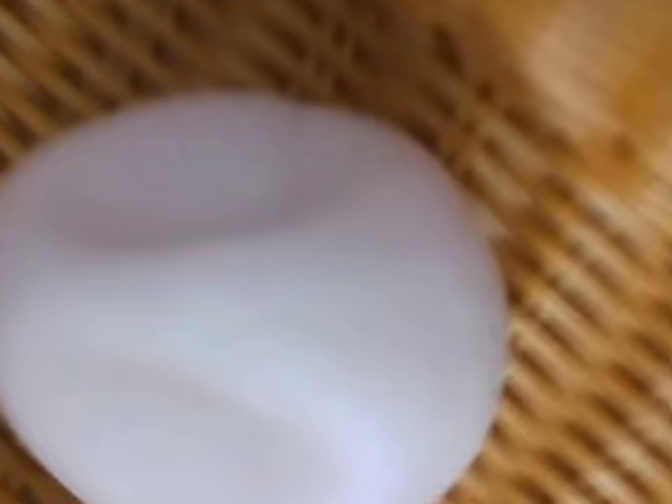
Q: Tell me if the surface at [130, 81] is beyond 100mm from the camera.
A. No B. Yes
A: B. Yes
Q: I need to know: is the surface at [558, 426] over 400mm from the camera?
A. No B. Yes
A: A. No
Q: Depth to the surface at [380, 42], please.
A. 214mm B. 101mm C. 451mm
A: A. 214mm
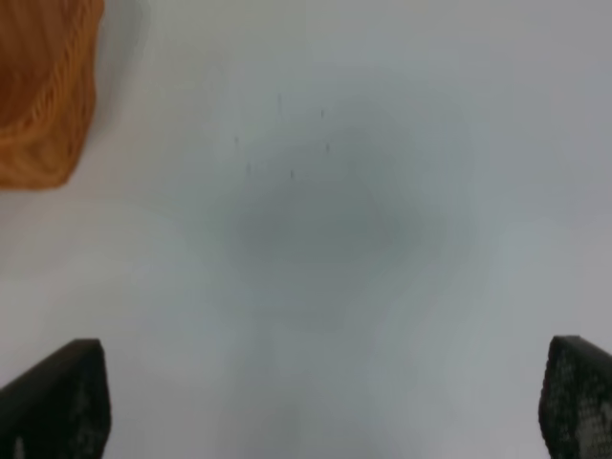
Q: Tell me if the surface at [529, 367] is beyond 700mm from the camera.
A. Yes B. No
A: B. No
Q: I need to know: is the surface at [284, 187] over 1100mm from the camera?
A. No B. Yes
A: A. No
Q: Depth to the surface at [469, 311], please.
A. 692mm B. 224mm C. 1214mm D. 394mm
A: D. 394mm
